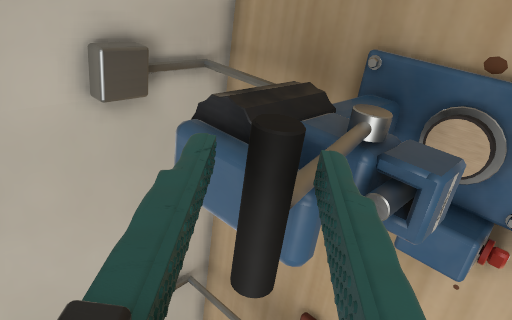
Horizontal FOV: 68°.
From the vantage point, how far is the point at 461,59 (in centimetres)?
42.2

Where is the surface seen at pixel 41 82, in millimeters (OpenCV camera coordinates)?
(-256, -92, 455)

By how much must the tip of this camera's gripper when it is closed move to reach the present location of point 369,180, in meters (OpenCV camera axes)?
(0.084, 0.016, 0.130)

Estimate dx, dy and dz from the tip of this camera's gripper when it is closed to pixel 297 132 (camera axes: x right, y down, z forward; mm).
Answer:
(11, -10, -23)

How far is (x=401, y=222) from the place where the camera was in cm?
29.2

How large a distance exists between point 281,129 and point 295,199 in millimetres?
51

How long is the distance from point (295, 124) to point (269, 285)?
0.257 feet

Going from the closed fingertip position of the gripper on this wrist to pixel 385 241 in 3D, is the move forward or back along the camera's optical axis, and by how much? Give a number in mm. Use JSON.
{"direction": "back", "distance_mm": 60}

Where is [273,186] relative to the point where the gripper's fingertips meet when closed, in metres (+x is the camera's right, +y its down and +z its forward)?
(0.003, 0.011, -0.016)

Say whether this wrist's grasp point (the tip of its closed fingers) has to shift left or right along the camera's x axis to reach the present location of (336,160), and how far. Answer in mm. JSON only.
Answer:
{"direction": "right", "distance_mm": 28}

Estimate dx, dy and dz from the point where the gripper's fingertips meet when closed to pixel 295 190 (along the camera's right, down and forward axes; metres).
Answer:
(0.015, 0.015, 0.019)

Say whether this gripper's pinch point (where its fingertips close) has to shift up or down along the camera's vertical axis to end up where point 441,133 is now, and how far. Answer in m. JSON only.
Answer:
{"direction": "up", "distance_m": 0.029}

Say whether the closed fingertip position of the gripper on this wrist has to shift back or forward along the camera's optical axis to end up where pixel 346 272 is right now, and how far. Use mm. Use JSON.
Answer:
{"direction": "back", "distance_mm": 67}

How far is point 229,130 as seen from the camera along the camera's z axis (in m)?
0.322

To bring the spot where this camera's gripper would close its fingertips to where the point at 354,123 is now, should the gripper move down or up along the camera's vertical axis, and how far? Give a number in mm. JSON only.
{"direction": "up", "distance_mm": 29}

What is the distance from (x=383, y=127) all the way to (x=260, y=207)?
17.6 centimetres

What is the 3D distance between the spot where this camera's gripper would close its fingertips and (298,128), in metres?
0.026

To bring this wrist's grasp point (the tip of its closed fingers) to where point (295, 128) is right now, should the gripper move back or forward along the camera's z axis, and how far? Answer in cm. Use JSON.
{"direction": "back", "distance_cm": 2.0}

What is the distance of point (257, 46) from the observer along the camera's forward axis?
24.16 inches

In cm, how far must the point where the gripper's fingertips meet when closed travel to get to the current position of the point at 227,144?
12.9
